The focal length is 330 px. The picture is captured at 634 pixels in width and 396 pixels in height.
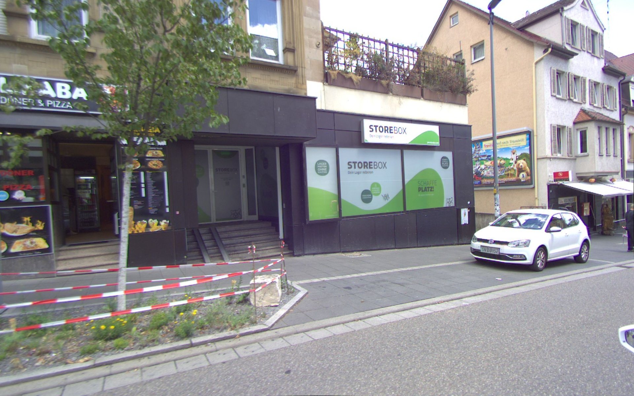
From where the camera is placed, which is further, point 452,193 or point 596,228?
point 596,228

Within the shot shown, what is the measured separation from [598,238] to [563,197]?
10.8ft

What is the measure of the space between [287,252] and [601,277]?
730 centimetres

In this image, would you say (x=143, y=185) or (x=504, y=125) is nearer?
(x=143, y=185)

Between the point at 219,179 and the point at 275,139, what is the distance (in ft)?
10.0

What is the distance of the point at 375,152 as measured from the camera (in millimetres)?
10644

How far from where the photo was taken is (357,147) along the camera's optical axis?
1032 centimetres

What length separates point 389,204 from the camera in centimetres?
1101

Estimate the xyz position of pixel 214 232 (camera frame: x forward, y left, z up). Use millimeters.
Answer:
(9167, 2958, -882)

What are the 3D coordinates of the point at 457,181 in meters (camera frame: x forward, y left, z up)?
(12.91, -5.50, 0.73)

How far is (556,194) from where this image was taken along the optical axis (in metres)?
17.5

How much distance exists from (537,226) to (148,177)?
9480 mm

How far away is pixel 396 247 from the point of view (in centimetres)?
1088

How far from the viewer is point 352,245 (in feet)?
33.5

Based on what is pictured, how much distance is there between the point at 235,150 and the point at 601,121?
20.1m

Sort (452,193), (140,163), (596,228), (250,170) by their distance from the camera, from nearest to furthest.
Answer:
(140,163) → (250,170) → (452,193) → (596,228)

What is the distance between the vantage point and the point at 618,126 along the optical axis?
2155cm

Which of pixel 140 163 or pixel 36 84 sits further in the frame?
pixel 140 163

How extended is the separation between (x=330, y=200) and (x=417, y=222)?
152 inches

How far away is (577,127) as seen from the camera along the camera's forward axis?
1807 centimetres

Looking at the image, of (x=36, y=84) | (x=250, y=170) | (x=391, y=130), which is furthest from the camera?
(x=250, y=170)

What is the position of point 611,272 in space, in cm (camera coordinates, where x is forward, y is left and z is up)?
(758, -680, -161)

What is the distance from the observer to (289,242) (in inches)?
367
